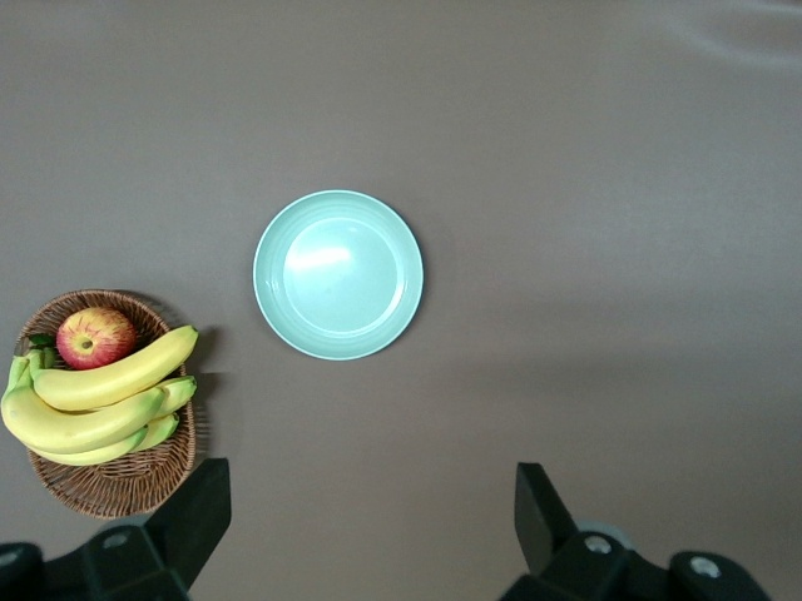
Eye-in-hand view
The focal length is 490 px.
Going straight from the pale green plate located at (340, 277) to the wicker basket located at (114, 486) covers 383 mm.
Width-wise, the pale green plate comes in at 200 mm.
